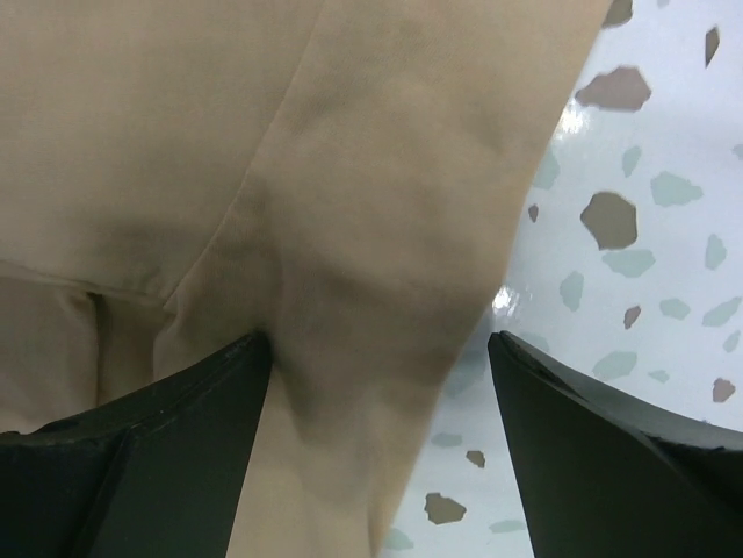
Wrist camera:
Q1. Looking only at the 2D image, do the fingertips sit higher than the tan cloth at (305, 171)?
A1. no

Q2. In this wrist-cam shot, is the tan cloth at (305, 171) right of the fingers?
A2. no

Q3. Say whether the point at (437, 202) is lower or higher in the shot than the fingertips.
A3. higher

